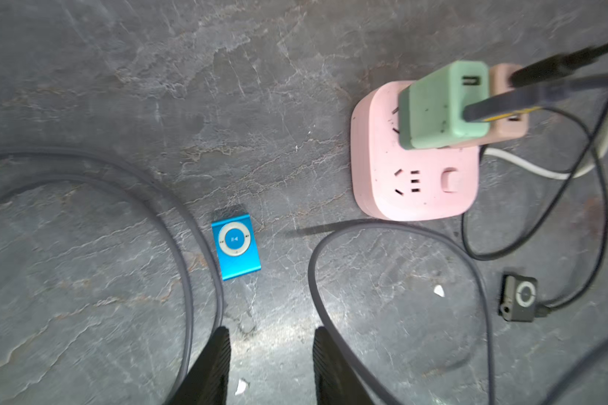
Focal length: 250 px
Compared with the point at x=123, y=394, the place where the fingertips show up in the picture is higher.
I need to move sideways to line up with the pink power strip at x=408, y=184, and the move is 104 millimetres right.
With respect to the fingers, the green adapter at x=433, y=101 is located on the right.
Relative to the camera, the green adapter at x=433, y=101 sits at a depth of 149 millimetres.
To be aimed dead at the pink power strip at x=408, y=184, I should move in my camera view up.
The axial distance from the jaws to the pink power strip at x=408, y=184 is 106 millimetres.
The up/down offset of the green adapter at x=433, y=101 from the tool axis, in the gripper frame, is 70 millimetres up.
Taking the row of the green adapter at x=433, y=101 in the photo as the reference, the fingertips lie below it.
